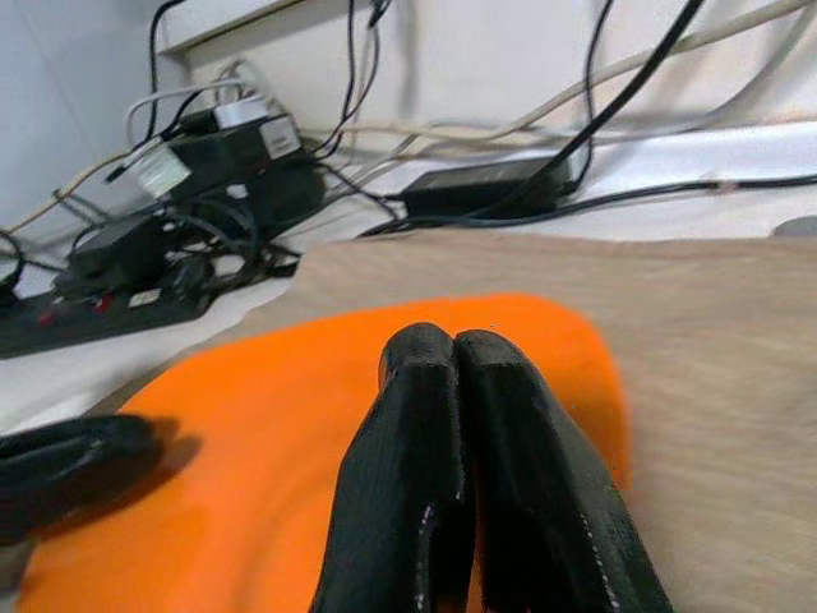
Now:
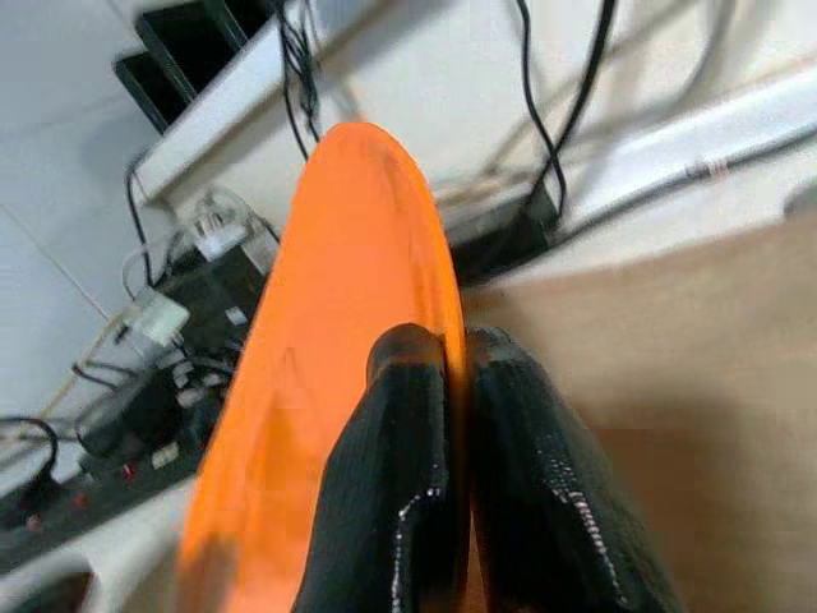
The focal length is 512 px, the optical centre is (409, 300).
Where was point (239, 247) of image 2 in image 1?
[255, 124]
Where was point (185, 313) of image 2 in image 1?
[186, 172]
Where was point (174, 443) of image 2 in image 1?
[157, 288]
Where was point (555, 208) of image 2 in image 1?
[573, 177]
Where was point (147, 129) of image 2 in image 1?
out of view
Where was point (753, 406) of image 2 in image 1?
[702, 372]
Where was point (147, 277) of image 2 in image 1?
[150, 126]
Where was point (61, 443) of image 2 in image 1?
[26, 265]
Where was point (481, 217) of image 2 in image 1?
[503, 165]
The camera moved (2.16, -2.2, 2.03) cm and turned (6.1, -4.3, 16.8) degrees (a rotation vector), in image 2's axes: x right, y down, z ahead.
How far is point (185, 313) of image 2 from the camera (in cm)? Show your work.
Same point in image 1: (186, 172)
Lens distortion: small
With the camera's turn undone = (186, 172) rotated by (-6.1, 4.3, -16.8) degrees = (214, 292)
Shift in x = 214 - 185 = 29 px
Pixels from centre = 214 - 409 = -195 px
Depth = (focal length * move right - pixels from centre * move ahead) / shift = (512 * 2.16 - (-195) * 2.03) / 29 = (1105.92 - (-395.85)) / 29 = 1501.77 / 29 = 51.8 cm
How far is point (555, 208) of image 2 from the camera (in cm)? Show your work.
Same point in image 1: (573, 177)
Lens distortion: small
With the camera's turn undone = (573, 177) rotated by (-6.1, 4.3, -16.8) degrees = (576, 183)
Shift in y = 183 - 208 = -25 px
Pixels from centre = 183 - 300 = -117 px
Depth = (focal length * move down - pixels from centre * move ahead) / shift = (512 * (-2.2) - (-117) * 2.03) / (-25) = (-1126.4 - (-237.51)) / (-25) = -888.89 / (-25) = 35.6 cm
